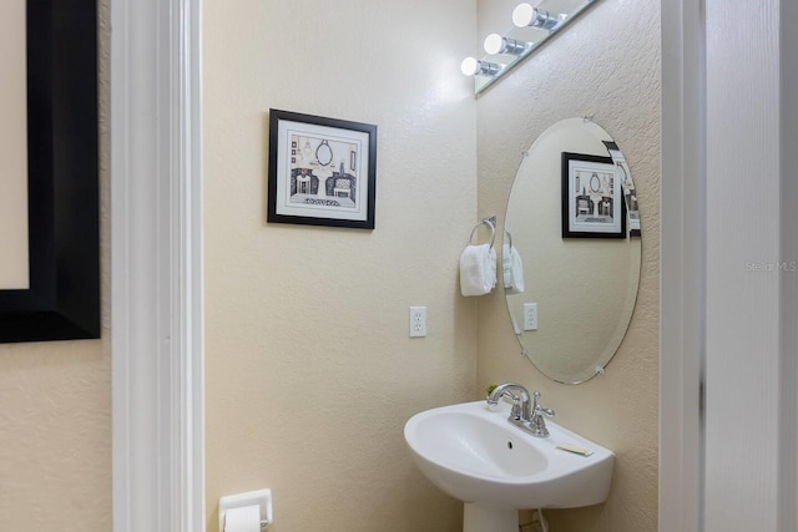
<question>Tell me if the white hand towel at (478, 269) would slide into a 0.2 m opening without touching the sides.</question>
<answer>Yes.</answer>
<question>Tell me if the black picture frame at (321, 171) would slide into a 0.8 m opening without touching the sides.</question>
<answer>Yes.</answer>
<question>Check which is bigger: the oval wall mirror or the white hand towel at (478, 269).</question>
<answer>The oval wall mirror.</answer>
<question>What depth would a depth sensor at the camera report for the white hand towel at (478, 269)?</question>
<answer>1.5 m.</answer>
